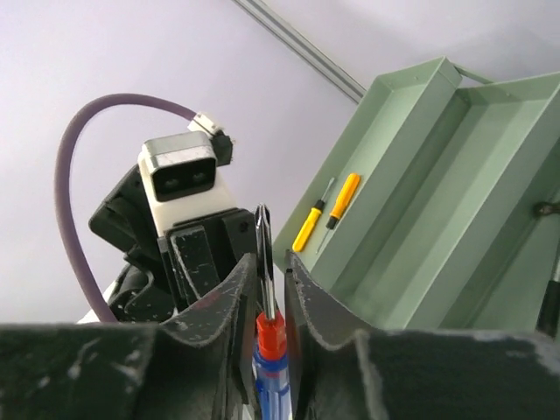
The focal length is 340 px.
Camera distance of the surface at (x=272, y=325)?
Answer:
Around 17.1 centimetres.
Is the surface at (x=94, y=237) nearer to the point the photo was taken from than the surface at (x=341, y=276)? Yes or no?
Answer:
No
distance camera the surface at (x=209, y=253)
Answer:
Around 22.3 centimetres.
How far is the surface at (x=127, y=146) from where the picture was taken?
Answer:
Its depth is about 72.6 centimetres.
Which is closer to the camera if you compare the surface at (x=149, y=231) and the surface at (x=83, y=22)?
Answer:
The surface at (x=149, y=231), it seems.
